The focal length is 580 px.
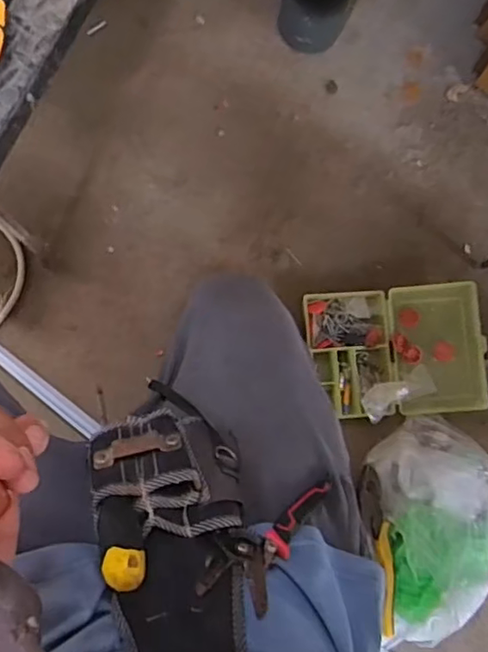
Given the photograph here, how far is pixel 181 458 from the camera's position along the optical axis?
0.460m

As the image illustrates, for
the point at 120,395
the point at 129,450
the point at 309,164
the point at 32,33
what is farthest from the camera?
the point at 309,164

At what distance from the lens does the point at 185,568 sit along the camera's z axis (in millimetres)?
425

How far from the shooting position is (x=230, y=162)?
2.677 ft

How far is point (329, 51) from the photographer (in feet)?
2.805

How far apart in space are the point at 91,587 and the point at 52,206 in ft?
1.691

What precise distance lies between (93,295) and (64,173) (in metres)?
0.165

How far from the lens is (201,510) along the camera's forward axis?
1.486ft

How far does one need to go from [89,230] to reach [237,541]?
0.489 meters

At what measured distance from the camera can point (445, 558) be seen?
2.208 ft

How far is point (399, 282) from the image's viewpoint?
0.796 m

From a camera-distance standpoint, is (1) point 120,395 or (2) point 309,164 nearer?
(1) point 120,395

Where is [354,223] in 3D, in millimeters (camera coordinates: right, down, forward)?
(153, -141, 812)

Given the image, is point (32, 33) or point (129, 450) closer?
point (129, 450)

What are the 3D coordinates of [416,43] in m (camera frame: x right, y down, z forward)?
(0.253, -0.411, 0.872)

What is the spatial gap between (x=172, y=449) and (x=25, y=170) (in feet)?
1.584

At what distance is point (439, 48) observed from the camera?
2.889ft

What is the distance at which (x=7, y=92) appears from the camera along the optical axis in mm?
537

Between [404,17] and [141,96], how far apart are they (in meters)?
0.391

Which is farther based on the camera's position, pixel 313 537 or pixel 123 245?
pixel 123 245

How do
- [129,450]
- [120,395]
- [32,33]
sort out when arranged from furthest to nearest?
[120,395], [32,33], [129,450]

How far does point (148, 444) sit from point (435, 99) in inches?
27.03

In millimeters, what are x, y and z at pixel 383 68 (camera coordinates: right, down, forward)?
(202, -371, 861)
